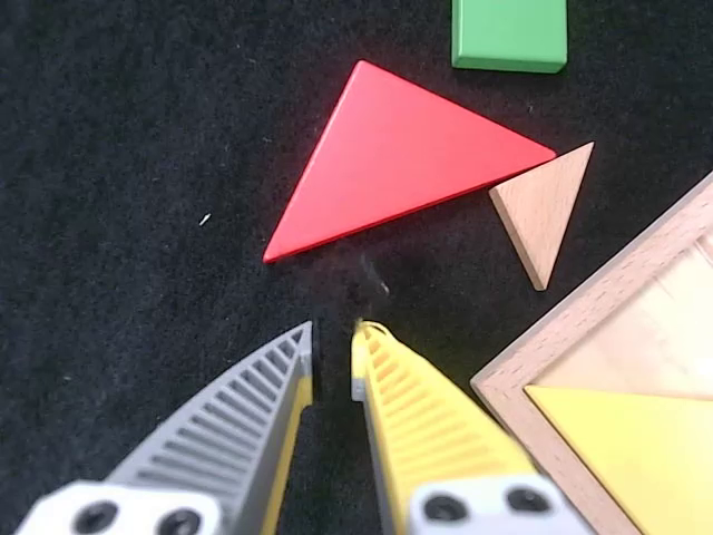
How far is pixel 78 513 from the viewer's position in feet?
0.230

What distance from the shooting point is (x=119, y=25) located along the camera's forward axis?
0.158 m

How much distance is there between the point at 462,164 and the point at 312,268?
5.4 cm

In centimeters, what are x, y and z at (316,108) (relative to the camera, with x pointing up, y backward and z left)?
(4.8, -15.8, 0.9)

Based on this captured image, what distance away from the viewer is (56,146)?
0.504 ft

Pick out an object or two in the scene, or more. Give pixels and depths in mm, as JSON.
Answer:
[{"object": "red triangle", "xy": [390, 167], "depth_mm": 148}, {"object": "small wooden triangle", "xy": [545, 212], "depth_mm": 151}, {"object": "green square", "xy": [509, 35], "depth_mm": 157}]

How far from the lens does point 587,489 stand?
0.148m

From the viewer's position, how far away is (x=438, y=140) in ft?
0.489

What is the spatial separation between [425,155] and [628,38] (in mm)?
82

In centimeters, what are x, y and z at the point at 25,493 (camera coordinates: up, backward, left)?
(-6.6, -14.4, 9.1)

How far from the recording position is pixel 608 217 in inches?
6.30

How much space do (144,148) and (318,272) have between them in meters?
0.065

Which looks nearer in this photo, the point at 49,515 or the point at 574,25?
the point at 49,515

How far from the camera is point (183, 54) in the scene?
0.158 m

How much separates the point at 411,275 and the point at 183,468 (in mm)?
90

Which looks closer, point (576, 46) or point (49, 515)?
point (49, 515)

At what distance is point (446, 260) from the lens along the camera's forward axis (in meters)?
0.155
